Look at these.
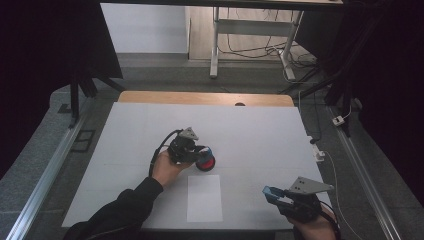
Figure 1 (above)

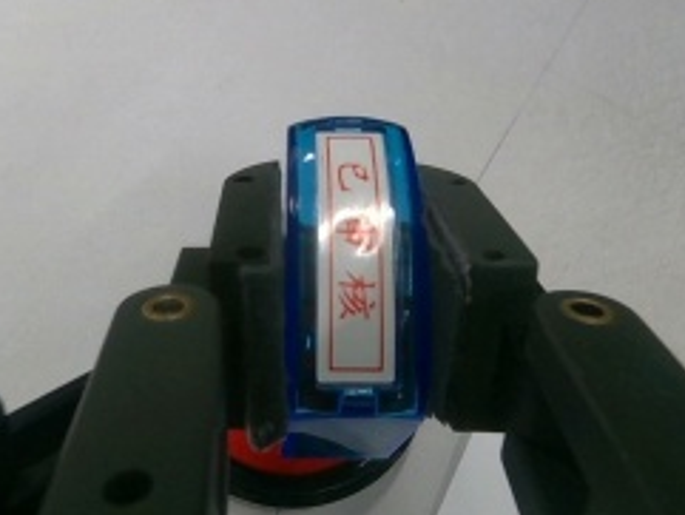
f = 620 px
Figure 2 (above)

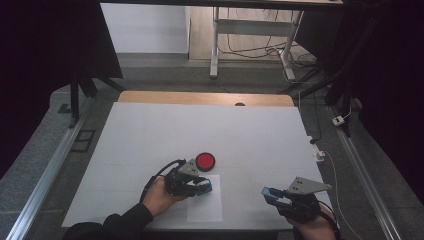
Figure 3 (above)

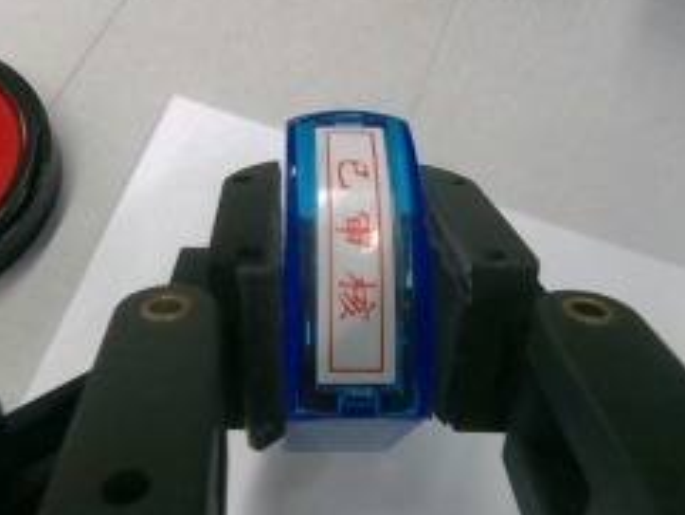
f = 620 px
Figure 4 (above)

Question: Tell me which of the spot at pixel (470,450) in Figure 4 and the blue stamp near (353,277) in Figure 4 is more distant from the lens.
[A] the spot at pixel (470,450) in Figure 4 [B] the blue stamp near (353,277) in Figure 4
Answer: [A]

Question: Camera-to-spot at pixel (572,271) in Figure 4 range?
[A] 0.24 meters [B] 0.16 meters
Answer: [B]

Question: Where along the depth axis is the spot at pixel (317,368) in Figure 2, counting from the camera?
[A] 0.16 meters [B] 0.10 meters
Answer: [B]

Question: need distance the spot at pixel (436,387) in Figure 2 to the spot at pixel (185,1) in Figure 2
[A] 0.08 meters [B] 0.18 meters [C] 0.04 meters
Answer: [B]

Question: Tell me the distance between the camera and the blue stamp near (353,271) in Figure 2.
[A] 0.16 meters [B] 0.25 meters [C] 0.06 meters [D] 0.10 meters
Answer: [D]

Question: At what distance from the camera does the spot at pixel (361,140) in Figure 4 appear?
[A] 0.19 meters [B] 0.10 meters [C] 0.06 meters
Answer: [B]

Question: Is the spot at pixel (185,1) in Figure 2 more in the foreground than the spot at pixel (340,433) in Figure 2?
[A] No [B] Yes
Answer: [A]

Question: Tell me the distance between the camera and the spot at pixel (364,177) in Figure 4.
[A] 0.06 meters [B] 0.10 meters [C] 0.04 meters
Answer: [B]

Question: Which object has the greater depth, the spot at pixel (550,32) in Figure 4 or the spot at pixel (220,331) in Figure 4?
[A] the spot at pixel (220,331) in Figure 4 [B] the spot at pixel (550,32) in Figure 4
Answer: [B]

